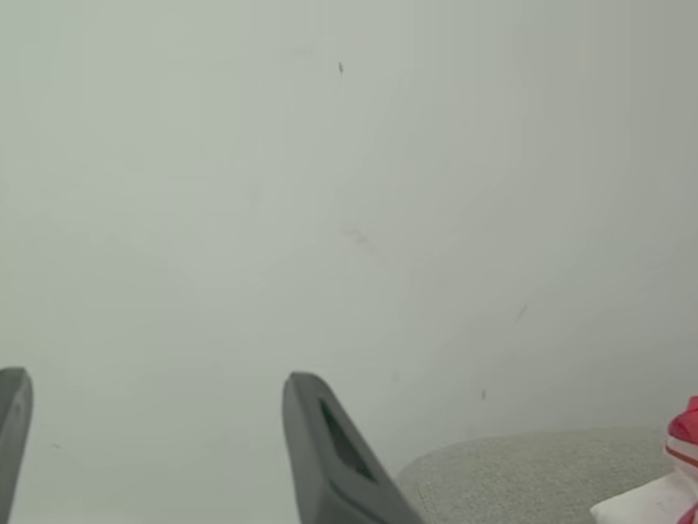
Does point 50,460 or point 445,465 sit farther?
point 50,460

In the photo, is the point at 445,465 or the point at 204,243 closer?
the point at 445,465

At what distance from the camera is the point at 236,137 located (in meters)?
0.63

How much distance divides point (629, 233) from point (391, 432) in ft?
0.98

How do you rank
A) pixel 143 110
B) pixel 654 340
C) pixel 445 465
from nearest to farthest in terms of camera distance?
pixel 445 465, pixel 143 110, pixel 654 340

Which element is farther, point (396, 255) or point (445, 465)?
point (396, 255)

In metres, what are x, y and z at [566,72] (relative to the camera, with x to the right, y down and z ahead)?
(0.181, -0.162, 0.655)

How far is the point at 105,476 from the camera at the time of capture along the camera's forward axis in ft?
2.29

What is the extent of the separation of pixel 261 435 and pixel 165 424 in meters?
0.11

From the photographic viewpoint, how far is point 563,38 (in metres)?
0.65

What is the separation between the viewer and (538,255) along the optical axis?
69.6cm

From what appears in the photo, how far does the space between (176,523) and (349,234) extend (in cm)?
40.3

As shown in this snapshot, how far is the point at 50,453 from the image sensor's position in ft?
2.24

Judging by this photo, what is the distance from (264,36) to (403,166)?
176mm

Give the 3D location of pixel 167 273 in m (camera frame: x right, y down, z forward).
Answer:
(-0.187, 0.009, 0.649)

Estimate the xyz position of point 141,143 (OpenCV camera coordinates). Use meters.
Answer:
(-0.201, -0.118, 0.615)

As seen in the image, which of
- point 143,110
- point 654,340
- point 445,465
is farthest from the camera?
point 654,340

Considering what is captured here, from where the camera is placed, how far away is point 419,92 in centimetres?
64.2

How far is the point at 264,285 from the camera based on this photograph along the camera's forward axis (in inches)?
26.28

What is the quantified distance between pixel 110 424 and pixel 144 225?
240mm

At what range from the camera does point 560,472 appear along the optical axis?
0.43m

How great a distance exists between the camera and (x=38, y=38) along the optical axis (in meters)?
0.58

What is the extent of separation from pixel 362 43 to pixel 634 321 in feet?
1.26
